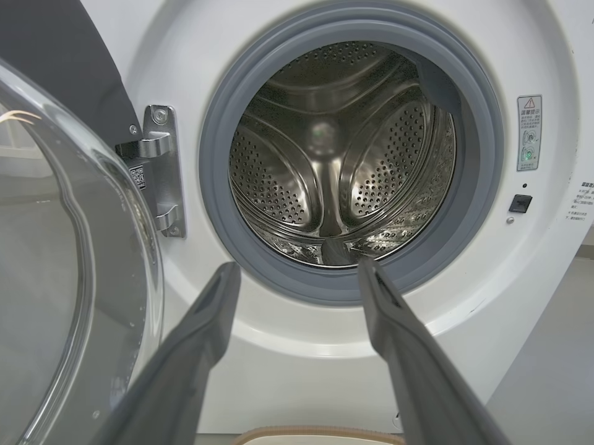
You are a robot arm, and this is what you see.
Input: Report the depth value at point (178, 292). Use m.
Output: Point (178, 292) sits about 0.356 m away.
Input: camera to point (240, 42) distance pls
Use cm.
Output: Depth: 25.4 cm.
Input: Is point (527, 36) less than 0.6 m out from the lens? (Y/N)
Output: Y
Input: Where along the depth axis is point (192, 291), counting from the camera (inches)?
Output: It's roughly 14.5 in from the lens.
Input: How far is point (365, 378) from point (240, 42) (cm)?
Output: About 44.7 cm, straight-line.
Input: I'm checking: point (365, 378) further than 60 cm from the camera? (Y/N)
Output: N
